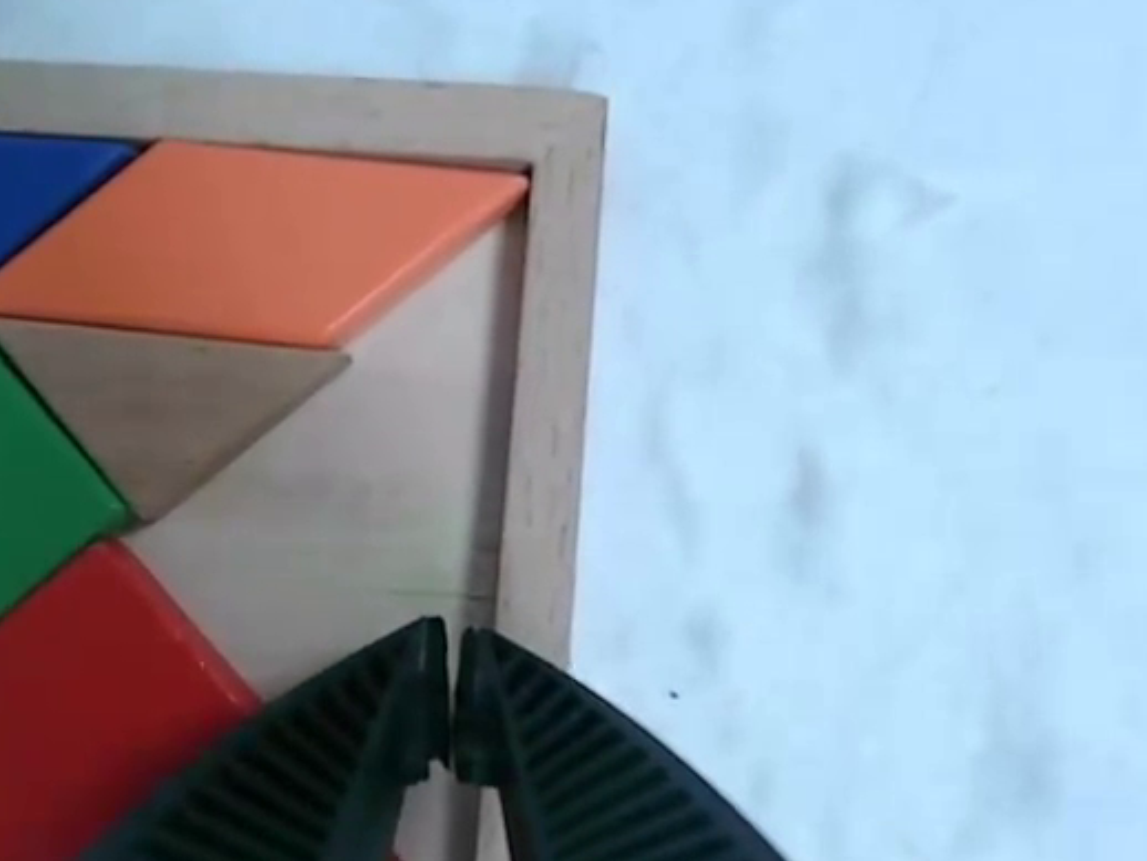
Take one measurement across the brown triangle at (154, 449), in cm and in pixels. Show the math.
Physical size: about 2.6 cm
Endpoints: (147, 519), (166, 334)
Size in the image = sqrt((166 - 147)^2 + (519 - 334)^2) = 186 px
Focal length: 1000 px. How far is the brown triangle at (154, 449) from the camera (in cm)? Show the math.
Distance from the camera = focal length * physical size / size in the image = 1000 * 2.6 / 186 = 14.0 cm
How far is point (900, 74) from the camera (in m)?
0.149
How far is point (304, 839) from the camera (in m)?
0.093
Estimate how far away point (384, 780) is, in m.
0.108
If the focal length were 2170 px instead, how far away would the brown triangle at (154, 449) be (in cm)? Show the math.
Distance from the camera = focal length * physical size / size in the image = 2170 * 2.6 / 186 = 30.3 cm
